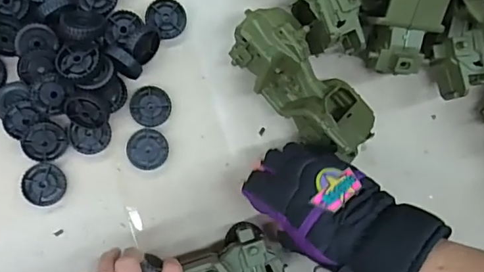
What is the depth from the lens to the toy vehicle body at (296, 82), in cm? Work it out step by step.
Edge pixels: (244, 17), (357, 153)
Actual span across the view ≈ 19.1 cm
Span in pixels = √((357 - 244)² + (153 - 17)²) = 177 px
Focal length ≈ 480 px
Distance = focal length · actual span / span in pixels = 480 · 19.1 / 177 = 51.8 cm
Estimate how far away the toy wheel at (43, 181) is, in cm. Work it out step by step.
Edge pixels: (20, 184), (67, 184)
Actual span across the view ≈ 4.9 cm
Span in pixels = 67 - 20 = 47 px
Distance = focal length · actual span / span in pixels = 480 · 4.9 / 47 = 50.0 cm
